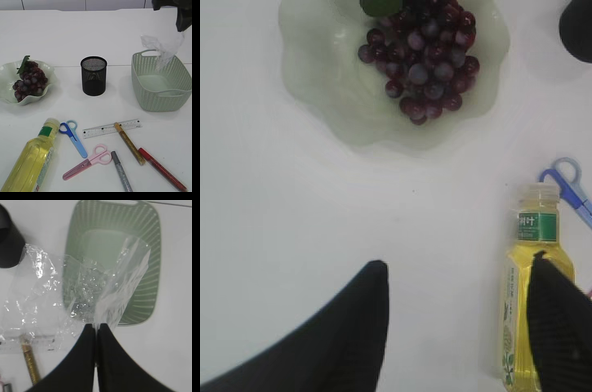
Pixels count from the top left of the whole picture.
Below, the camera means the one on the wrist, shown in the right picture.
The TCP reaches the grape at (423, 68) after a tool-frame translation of 3.1 cm left, 3.7 cm up and 28.5 cm forward.
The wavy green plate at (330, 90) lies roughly 33.7 cm from the fingertips.
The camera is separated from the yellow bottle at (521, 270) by 38.2 cm.
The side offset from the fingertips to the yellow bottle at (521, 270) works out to 6.2 cm right.
